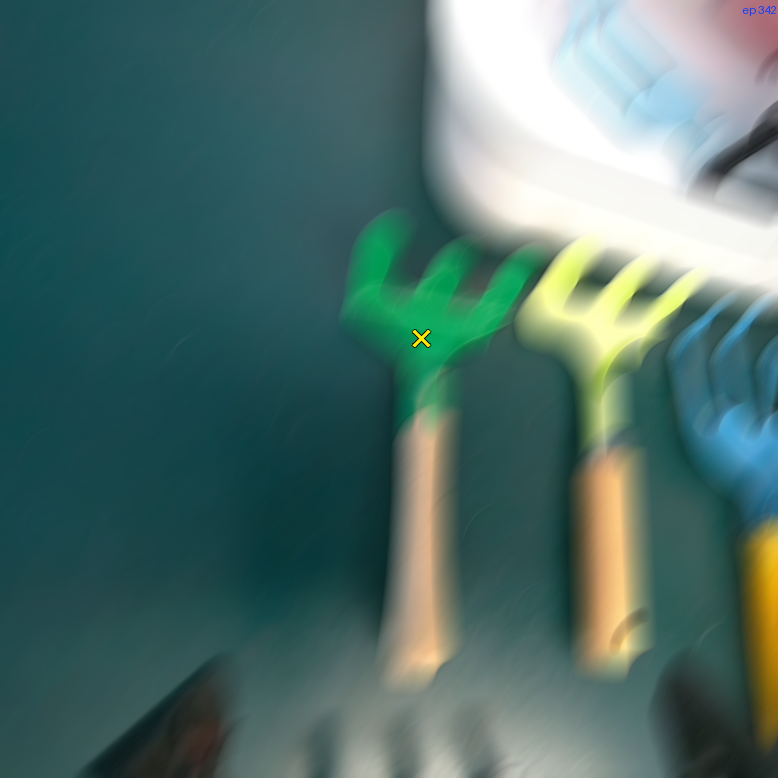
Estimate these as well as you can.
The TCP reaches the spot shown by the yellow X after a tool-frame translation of 11 mm left, 25 mm up and 122 mm forward.
